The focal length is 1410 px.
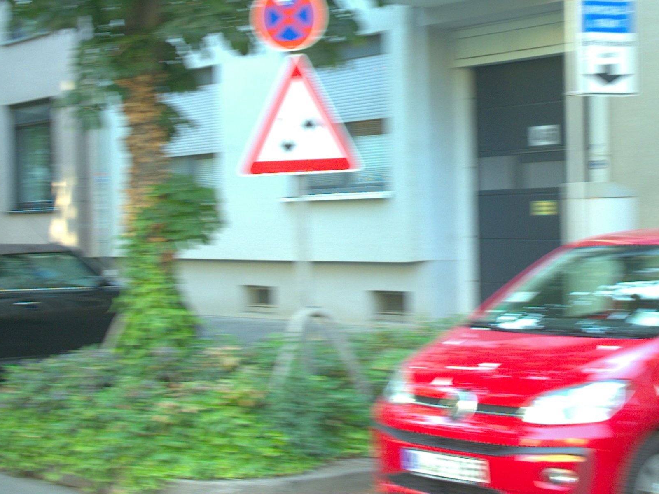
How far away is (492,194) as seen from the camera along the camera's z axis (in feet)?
53.8

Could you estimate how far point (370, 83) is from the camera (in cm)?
1725

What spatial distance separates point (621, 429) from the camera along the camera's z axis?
20.3ft

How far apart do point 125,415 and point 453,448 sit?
262 centimetres

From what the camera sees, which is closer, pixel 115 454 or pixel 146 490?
pixel 146 490

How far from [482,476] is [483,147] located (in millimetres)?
10359

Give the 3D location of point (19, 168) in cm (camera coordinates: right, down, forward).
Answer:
(-559, -141, 2545)

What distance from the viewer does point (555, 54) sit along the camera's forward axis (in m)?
15.3

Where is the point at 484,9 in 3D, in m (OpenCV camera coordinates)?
(1.71, -2.59, 15.51)

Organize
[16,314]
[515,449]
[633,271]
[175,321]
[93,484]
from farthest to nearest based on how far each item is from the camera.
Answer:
[16,314], [175,321], [93,484], [633,271], [515,449]

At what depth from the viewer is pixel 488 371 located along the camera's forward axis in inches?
268

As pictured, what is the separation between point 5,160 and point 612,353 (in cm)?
2072

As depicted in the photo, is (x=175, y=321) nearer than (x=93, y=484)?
No

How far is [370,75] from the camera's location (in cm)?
1721

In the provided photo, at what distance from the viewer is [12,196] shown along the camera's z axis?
84.3 feet

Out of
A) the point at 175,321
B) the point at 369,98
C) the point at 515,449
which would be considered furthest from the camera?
the point at 369,98

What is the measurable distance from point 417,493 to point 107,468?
7.62 ft

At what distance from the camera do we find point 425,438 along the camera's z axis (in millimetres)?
6740

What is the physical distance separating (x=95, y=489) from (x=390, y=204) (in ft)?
28.5

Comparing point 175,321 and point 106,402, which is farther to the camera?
point 175,321

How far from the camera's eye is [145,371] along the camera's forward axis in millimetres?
9478

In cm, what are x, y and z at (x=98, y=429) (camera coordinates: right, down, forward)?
(-144, 113, 880)

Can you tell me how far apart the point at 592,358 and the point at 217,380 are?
314 cm
